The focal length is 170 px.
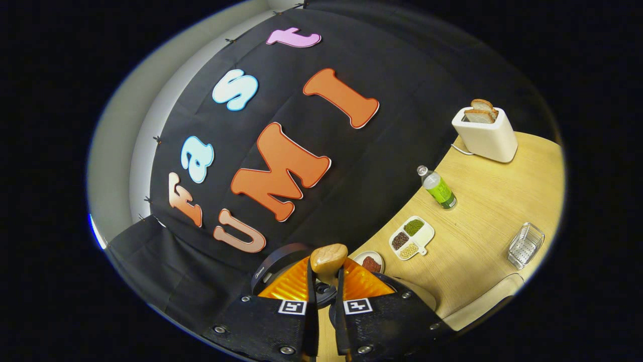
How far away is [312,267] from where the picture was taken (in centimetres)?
10.9

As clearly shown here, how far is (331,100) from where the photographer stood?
524 mm

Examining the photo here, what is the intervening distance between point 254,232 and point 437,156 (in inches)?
38.35

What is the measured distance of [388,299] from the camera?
6.0 centimetres

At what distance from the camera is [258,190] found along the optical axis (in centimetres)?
63.0

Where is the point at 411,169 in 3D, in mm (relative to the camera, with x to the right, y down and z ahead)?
(376, -74, 611)

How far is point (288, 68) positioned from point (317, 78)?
0.14 metres

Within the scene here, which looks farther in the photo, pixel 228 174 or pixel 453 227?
pixel 228 174

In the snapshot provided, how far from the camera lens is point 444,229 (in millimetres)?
379

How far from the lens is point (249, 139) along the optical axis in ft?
1.85

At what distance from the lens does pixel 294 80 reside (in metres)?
0.49

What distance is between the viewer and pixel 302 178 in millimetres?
618

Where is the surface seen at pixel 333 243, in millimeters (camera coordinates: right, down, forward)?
(49, 324, 730)

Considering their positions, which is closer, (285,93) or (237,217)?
(285,93)

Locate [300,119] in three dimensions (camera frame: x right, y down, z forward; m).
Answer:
(-0.086, -0.273, 0.548)

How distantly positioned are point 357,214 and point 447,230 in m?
0.39

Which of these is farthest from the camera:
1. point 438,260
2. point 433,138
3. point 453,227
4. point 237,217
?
point 237,217

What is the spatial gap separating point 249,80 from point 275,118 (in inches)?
9.95

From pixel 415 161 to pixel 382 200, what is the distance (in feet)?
0.81

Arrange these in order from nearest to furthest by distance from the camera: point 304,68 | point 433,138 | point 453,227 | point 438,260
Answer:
1. point 438,260
2. point 453,227
3. point 304,68
4. point 433,138

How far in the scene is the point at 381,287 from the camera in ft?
0.25

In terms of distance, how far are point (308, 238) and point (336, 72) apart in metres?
0.83

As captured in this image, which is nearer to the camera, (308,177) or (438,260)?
(438,260)
